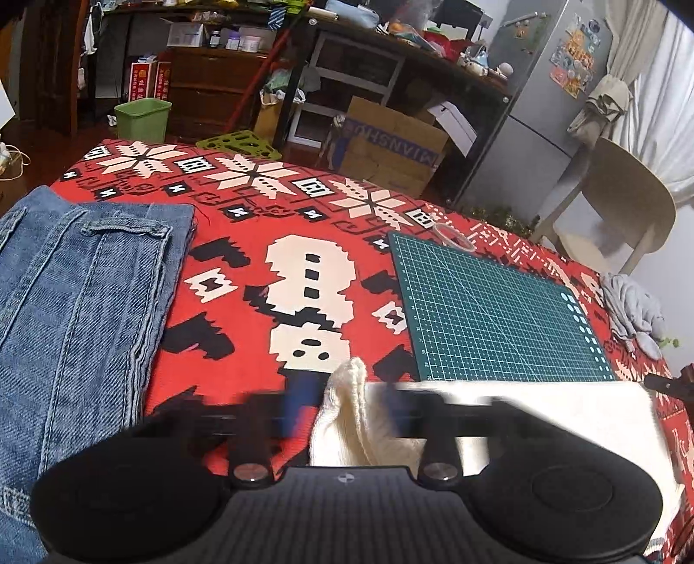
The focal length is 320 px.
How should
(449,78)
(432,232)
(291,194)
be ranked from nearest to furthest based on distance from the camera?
1. (291,194)
2. (432,232)
3. (449,78)

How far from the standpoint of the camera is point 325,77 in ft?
4.46

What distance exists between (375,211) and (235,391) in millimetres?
246

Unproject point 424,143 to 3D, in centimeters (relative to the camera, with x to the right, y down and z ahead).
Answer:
(35.8, -73.8, 134.0)

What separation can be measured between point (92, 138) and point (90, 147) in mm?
119

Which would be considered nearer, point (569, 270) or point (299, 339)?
point (299, 339)

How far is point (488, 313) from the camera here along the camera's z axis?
0.910ft

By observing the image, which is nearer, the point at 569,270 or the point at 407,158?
the point at 569,270

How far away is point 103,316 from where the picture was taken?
0.408ft

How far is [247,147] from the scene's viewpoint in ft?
4.12

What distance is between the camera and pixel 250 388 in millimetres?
162

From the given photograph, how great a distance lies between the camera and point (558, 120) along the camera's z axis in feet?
3.78

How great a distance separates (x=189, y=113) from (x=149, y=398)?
1611 mm

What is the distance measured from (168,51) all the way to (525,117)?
175.5 centimetres

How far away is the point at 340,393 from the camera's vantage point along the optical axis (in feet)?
0.49

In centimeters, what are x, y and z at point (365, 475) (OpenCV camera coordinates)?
(0.4, 3.5, 6.0)

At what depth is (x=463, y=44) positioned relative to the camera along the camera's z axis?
1.04m

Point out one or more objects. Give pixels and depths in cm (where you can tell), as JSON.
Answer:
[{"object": "red patterned tablecloth", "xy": [243, 243], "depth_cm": 23.3}, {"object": "cream knit garment", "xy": [572, 406], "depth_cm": 20.7}, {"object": "clear tape ring", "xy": [453, 237]}, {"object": "green cutting mat", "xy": [495, 313], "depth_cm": 28.1}]
